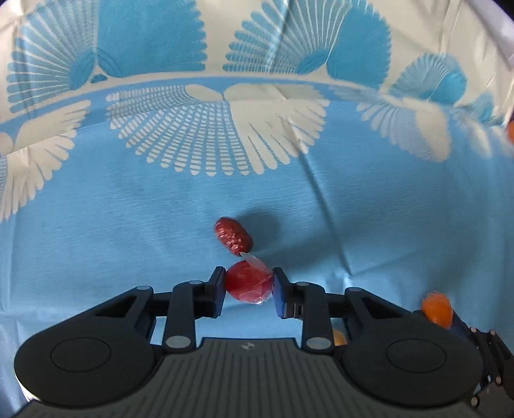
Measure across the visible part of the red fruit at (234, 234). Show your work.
True size ~ 1.9 cm
Edge pixels: (224, 245), (242, 227)
Apparent size = sqrt((242 - 224)**2 + (245 - 227)**2) = 25 px
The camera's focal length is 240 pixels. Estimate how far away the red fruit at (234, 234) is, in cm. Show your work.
Depth = focal length * true size / apparent size = 240 * 1.9 / 25 = 18.2 cm
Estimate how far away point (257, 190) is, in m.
0.21
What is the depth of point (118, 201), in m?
0.18
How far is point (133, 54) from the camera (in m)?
0.20
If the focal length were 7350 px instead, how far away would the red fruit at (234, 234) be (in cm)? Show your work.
Depth = focal length * true size / apparent size = 7350 * 1.9 / 25 = 558.6 cm
